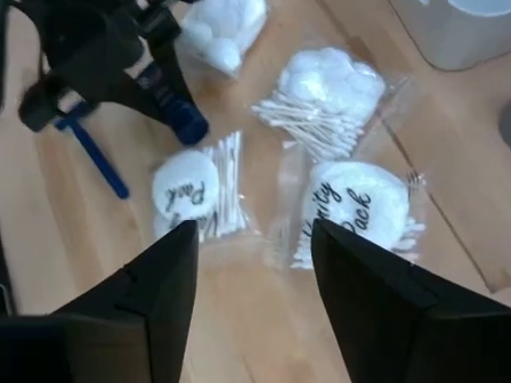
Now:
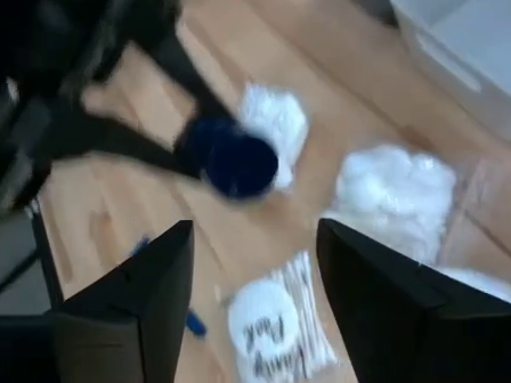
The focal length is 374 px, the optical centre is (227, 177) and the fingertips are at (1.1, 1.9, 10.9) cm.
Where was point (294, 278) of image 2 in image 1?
[223, 153]
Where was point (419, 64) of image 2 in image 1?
out of view
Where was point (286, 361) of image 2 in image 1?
[201, 222]
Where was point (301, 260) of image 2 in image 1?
[233, 138]
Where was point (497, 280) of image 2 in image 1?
[392, 175]
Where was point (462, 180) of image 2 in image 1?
[389, 92]
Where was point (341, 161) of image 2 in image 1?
[290, 57]
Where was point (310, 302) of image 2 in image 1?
[233, 175]
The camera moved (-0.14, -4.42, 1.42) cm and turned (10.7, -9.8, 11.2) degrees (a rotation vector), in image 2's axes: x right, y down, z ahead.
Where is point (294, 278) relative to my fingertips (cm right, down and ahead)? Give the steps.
Match in image 1: (223, 153)
Lens distortion: small
Corrected for the turn = (223, 153) rotated by (-10.7, 9.8, -11.2) degrees = (290, 218)
Parallax in y = 218 - 278 = -60 px
Pixels from centre = 218 - 177 = 41 px
Depth = (focal length * move down - pixels from centre * move ahead) / parallax = (374 * (-4.42) - 41 * 1.42) / (-60) = (-1653.08 - 58.22) / (-60) = -1711.3 / (-60) = 28.5 cm
Right of the camera = (x - centre x) * depth / focal length = (294 - 227) * 28.5 / 374 = 5.1 cm
Down from the camera = (y - centre y) * depth / focal length = (278 - 177) * 28.5 / 374 = 7.7 cm
From the fingertips = (right, down, depth) - fingertips = (5.1, 7.7, 28.5) - (1.1, 1.9, 10.9) = (4.0, 5.8, 17.6) cm
If I closed now, would that point be between the fingertips? no
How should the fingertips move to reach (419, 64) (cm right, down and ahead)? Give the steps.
Match in image 1: out of view, so can't triangulate
Depth: about 29.7 cm
Right of the camera: about 15.4 cm
Down from the camera: about -9.1 cm
From the fingertips = (right, down, depth) - fingertips = (15.4, -9.1, 29.7) - (1.1, 1.9, 10.9) = (14.3, -11.0, 18.8) cm
If I closed now, would that point be between the fingertips? no
